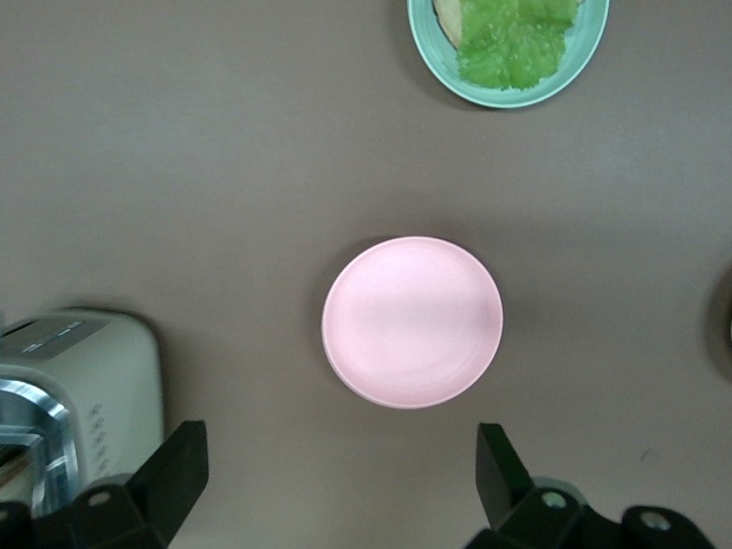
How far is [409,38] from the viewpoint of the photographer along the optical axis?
0.464m

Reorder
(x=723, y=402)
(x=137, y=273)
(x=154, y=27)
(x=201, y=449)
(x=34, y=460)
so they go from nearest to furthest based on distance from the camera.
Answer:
(x=201, y=449) < (x=34, y=460) < (x=154, y=27) < (x=137, y=273) < (x=723, y=402)

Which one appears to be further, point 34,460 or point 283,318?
point 283,318

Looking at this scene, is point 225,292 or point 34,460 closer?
point 34,460

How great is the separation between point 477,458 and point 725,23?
56.8 centimetres

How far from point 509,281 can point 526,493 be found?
43.2 centimetres

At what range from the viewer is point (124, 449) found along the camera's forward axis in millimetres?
436

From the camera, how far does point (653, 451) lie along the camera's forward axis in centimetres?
57.5

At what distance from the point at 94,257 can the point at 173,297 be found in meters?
0.093

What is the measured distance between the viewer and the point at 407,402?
0.526 metres

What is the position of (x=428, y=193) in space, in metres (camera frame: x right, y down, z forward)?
(0.068, -0.088, 0.498)

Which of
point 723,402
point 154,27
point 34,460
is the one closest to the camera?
point 34,460

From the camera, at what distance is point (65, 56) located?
0.454 metres

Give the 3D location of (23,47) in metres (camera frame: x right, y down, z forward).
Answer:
(-0.336, -0.222, 0.451)

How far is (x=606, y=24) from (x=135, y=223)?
1.756ft

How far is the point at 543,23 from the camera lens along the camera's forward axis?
17.27 inches

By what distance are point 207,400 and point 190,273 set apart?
0.152m

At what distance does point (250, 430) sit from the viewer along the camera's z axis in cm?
54.7

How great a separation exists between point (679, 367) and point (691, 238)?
0.522 ft

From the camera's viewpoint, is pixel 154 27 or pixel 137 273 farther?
pixel 137 273

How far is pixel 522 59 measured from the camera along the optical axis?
0.450 meters

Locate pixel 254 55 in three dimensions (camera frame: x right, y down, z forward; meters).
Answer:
(-0.112, -0.221, 0.461)

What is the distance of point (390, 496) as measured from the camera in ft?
1.882
